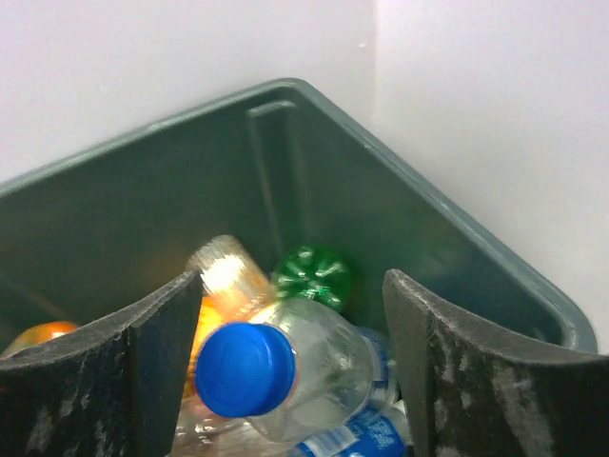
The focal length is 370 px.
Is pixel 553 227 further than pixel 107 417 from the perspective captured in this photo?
Yes

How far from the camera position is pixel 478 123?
0.28m

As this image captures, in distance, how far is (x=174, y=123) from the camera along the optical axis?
0.27 meters

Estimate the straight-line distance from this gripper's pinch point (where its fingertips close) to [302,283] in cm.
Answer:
12.4

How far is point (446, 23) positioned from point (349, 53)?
0.09 m

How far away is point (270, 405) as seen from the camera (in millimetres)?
115

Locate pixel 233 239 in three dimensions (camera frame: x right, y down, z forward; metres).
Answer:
(-0.070, 0.008, 0.354)

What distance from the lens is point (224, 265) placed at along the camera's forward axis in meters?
0.33

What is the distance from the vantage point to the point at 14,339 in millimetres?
296

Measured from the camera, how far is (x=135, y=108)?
0.26 m

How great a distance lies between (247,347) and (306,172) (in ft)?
0.70

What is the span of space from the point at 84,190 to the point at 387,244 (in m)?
0.21

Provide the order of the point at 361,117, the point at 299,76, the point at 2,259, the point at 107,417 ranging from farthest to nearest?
the point at 361,117 → the point at 299,76 → the point at 2,259 → the point at 107,417

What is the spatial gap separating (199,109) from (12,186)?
13.1cm

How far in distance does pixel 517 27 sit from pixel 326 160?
0.467 feet

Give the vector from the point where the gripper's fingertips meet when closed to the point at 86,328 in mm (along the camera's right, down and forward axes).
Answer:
(-49, 5, -57)

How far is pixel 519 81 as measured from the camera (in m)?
0.24

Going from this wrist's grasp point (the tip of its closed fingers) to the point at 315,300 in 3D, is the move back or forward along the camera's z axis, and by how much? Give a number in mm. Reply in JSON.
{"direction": "forward", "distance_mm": 118}

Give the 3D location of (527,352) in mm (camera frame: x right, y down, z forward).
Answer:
(39, 22, 66)

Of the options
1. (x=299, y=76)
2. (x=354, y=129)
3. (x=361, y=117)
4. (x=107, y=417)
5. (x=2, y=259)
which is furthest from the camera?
(x=361, y=117)

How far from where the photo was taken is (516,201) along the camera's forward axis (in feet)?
0.94

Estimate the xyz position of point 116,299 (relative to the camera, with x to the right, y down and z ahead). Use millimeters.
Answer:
(-170, 61, 329)

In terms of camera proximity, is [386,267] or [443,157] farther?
[443,157]

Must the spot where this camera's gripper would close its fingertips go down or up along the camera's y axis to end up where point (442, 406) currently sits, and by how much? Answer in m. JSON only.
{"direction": "down", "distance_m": 0.022}

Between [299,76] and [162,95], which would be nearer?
[162,95]

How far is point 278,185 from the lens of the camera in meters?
0.34

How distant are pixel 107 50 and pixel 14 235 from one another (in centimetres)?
14.0
